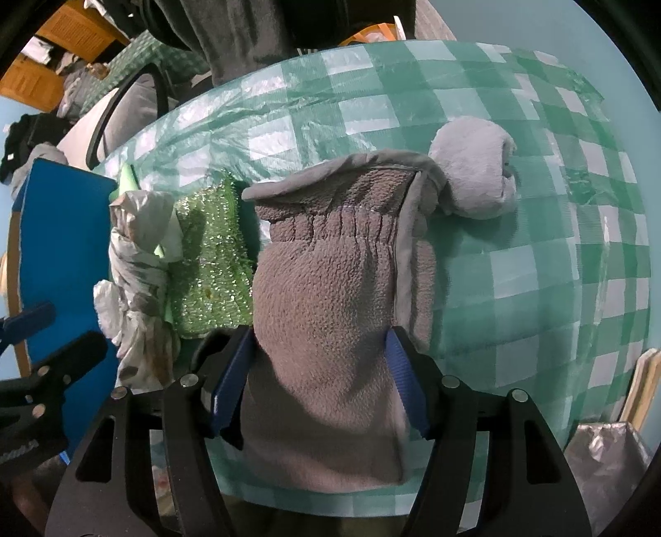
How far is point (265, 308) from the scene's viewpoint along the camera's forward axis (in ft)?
0.352

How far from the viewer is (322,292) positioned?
10.1 centimetres

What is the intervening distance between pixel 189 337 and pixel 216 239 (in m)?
0.077

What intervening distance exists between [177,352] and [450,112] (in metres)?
0.265

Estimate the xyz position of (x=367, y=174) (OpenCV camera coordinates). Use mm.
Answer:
(19, -38, 98)

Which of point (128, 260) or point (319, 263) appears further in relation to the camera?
point (128, 260)

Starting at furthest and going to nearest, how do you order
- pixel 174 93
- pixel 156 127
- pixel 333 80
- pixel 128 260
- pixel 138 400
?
pixel 174 93, pixel 156 127, pixel 333 80, pixel 128 260, pixel 138 400

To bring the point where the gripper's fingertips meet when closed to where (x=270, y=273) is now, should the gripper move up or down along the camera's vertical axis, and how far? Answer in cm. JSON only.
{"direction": "up", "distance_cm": 3.4}

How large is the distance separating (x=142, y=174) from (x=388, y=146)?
8.77 inches

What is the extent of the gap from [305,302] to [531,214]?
0.151m

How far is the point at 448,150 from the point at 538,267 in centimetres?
9.7

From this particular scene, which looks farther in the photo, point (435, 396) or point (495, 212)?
point (495, 212)

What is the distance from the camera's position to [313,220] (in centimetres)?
10.6

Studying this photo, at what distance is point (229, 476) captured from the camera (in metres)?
0.167

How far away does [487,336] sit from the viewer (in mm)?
126

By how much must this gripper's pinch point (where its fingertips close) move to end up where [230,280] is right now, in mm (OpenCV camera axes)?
(-56, -29, 23)

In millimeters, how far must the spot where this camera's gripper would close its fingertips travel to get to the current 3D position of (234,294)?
62

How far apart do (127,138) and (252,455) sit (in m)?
1.136

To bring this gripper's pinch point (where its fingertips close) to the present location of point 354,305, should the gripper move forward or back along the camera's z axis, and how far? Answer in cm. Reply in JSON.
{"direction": "back", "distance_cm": 2.7}

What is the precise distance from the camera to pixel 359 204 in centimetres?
10.3

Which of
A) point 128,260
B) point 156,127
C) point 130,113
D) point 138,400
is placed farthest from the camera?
point 130,113

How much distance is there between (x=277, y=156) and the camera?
160 millimetres

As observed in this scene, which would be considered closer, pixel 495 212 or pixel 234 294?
pixel 495 212

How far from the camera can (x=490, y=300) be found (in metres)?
0.127

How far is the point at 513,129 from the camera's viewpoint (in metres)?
0.120

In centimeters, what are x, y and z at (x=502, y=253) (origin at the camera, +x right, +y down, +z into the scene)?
(11.0, -0.9, 12.5)

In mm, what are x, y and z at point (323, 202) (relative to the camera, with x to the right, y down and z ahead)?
(1, -27, 103)
